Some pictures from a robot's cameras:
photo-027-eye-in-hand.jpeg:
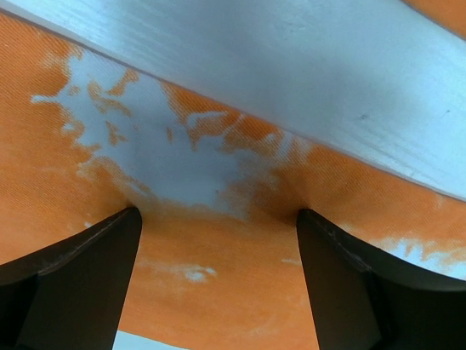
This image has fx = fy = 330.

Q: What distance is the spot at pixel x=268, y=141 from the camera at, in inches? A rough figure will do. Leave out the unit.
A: 5
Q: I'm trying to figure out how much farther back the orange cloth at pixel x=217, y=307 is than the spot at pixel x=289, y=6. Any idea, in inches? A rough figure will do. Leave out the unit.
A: 3
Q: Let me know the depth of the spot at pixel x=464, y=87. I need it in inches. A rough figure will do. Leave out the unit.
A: 5
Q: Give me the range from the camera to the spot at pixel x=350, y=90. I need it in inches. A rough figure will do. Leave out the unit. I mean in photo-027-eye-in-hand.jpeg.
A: 5
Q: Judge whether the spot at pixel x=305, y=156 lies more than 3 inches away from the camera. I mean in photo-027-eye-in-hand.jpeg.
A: Yes
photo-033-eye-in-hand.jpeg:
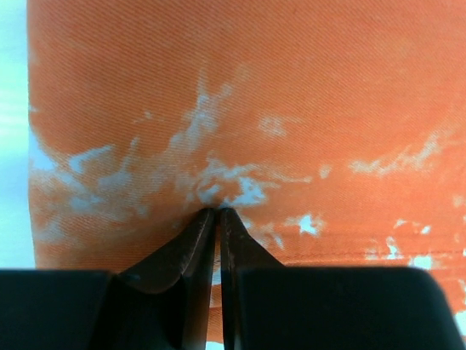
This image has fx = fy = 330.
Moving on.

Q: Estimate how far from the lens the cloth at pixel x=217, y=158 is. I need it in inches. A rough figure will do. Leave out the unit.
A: 5
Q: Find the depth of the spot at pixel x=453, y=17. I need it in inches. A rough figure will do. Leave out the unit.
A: 5
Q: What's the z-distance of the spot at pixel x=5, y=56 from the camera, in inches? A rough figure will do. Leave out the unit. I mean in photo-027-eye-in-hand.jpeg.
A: 4
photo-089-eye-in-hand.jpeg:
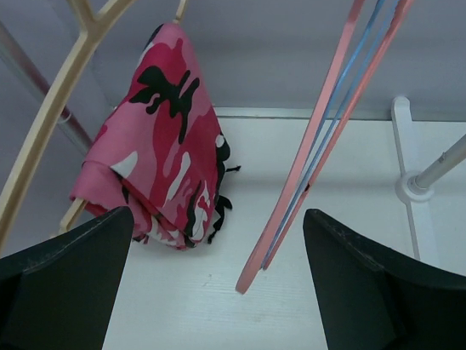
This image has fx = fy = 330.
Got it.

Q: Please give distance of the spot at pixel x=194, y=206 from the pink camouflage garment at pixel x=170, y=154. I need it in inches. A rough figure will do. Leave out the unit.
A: 4
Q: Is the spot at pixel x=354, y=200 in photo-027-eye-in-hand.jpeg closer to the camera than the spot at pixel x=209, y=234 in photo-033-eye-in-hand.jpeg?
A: No
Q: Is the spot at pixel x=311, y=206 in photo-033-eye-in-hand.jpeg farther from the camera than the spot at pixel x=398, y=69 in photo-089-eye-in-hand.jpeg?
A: No
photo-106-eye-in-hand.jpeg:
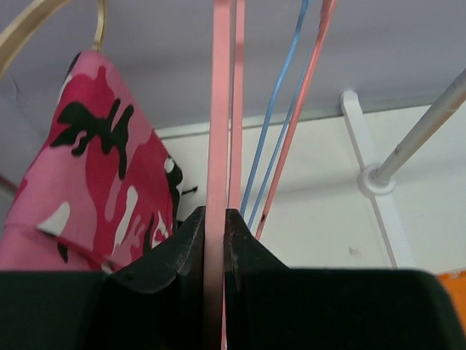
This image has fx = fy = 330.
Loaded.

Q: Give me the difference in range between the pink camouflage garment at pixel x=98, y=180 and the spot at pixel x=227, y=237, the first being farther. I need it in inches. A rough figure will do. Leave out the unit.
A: 9
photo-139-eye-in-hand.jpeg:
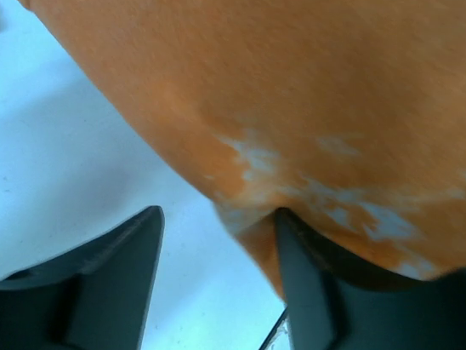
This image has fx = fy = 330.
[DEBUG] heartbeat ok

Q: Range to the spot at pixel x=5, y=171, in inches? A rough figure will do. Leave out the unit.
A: 9
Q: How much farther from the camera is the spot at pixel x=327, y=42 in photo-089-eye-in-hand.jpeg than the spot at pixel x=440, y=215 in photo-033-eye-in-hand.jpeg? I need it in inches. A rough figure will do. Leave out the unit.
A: 14
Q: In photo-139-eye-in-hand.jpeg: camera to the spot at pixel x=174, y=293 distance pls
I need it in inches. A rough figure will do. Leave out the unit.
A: 11
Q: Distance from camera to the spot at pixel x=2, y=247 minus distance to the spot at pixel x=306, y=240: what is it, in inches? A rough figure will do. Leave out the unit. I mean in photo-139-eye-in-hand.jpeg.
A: 4
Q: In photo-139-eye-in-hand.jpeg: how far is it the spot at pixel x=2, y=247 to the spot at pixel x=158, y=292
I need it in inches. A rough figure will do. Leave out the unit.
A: 5
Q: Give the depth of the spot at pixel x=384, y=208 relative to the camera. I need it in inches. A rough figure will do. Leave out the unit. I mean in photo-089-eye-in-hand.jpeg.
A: 23
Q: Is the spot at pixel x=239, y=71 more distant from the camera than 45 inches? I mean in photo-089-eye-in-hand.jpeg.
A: No
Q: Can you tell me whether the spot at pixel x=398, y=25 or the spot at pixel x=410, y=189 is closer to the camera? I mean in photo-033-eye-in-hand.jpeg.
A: spot at pixel x=398, y=25
